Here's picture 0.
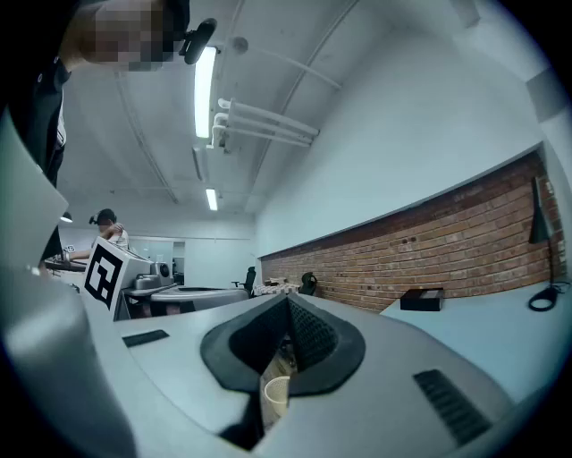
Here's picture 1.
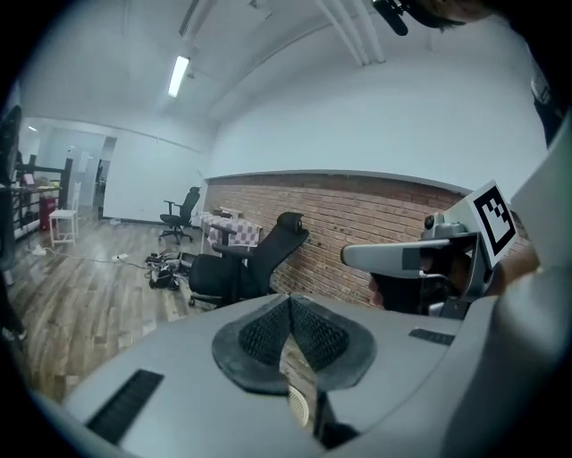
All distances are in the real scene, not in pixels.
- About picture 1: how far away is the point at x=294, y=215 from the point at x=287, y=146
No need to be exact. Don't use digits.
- eighty-three centimetres
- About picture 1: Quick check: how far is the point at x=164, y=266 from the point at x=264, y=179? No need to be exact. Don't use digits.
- one hundred sixty-six centimetres
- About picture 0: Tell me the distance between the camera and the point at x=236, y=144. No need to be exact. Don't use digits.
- one hundred ninety-one centimetres
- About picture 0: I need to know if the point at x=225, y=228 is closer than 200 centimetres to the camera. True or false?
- false
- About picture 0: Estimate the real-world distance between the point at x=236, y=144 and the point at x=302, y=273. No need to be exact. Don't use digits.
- two hundred thirty-nine centimetres
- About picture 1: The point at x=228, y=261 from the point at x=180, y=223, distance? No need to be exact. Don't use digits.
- one hundred ninety-eight centimetres
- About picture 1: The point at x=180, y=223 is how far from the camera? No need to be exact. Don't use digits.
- two hundred twenty-five centimetres
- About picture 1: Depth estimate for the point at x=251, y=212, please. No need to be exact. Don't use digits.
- one hundred ninety centimetres
